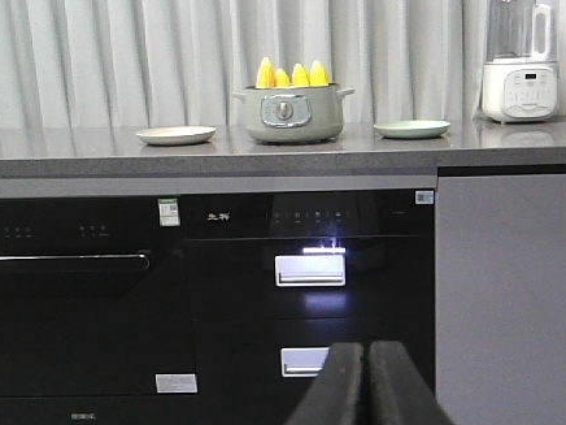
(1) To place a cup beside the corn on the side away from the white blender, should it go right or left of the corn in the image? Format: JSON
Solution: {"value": "left"}
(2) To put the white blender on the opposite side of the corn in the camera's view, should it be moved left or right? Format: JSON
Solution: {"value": "left"}
